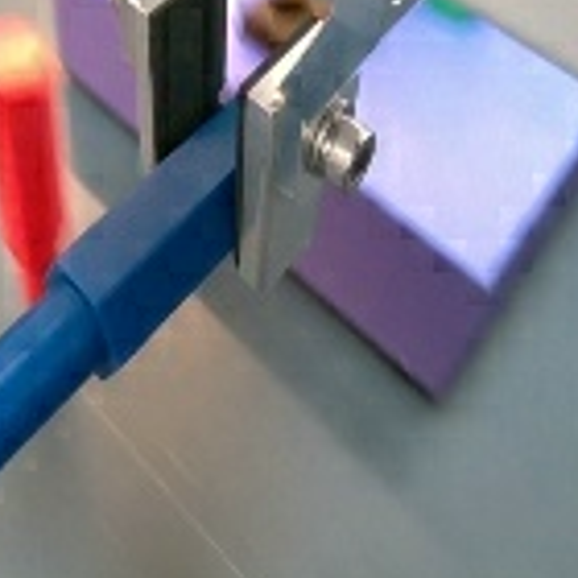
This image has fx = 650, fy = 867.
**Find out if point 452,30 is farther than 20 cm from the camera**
yes

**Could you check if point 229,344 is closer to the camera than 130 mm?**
no

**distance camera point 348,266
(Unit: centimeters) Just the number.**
25.9

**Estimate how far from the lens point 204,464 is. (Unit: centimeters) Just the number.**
23.2

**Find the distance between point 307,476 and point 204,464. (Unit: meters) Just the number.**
0.038

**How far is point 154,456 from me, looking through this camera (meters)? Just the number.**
0.230

